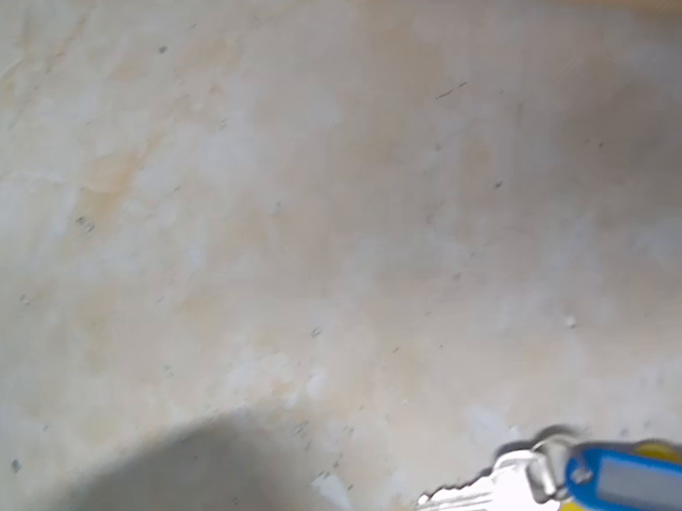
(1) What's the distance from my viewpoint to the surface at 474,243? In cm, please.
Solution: About 22.2 centimetres
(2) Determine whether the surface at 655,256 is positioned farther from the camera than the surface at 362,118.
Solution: No
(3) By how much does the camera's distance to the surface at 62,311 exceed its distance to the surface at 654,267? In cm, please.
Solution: About 8.0 centimetres
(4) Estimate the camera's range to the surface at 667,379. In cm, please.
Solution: About 19.5 centimetres
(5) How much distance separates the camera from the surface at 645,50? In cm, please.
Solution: About 21.4 centimetres
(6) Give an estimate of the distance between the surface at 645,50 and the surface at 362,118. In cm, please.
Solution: About 10.4 centimetres
